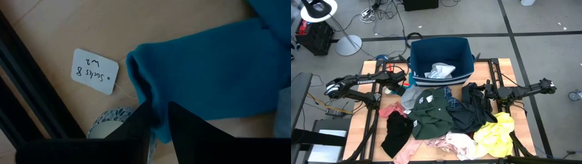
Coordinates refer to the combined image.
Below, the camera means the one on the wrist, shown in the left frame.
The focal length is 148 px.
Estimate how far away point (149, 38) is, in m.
0.123
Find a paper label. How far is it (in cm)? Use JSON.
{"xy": [94, 72], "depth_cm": 13.8}
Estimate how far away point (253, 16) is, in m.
0.104
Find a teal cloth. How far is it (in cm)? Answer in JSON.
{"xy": [209, 78], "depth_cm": 11.6}
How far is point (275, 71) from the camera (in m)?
0.107
